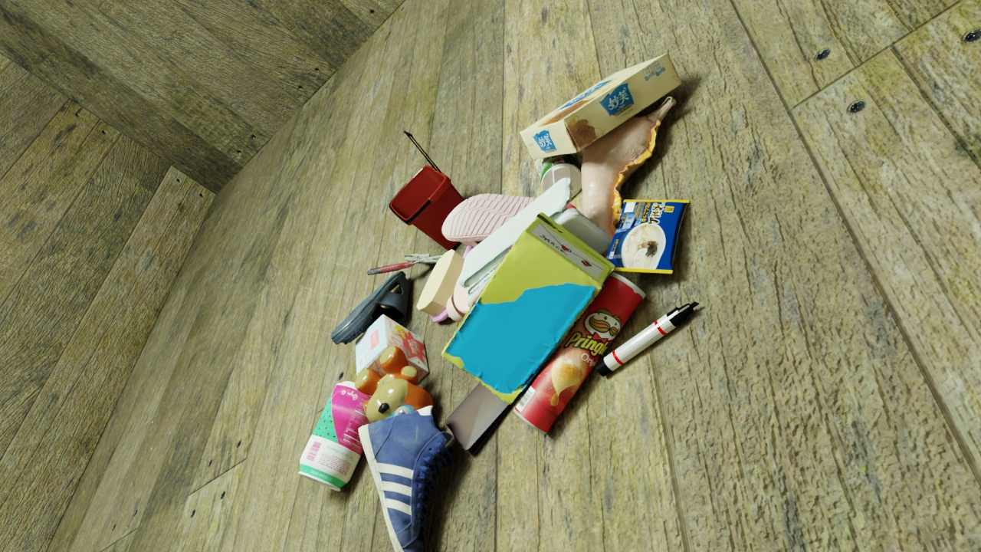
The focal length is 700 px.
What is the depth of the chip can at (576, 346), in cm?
88.3
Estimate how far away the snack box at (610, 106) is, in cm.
107.9
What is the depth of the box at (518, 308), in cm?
89.7
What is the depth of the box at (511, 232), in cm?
97.1
